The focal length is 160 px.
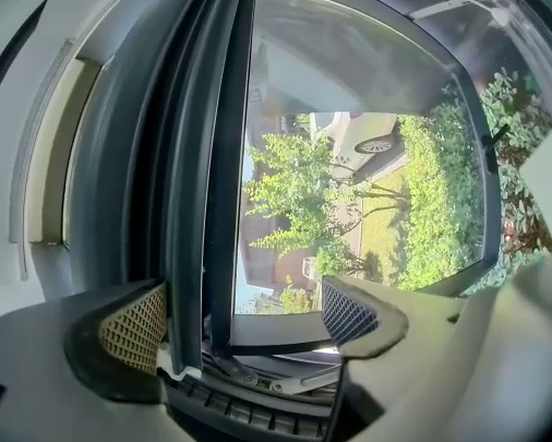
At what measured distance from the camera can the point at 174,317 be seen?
0.071 meters

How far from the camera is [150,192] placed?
70 mm

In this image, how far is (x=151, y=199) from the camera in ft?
0.232

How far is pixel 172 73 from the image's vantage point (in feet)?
0.217

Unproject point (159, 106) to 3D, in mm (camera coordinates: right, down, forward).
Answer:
(-66, -66, 68)

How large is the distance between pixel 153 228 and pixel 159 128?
0.186ft

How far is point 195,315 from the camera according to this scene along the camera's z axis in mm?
74

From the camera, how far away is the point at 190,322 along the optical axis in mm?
74

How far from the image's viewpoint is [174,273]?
0.070 m

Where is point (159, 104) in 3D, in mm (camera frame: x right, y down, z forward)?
(-67, -68, 67)

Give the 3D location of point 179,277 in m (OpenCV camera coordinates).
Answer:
(-0.046, 0.029, 0.071)

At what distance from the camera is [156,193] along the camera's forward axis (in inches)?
2.80

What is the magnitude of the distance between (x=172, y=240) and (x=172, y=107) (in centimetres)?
7.6

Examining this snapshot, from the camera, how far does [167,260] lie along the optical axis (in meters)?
0.069
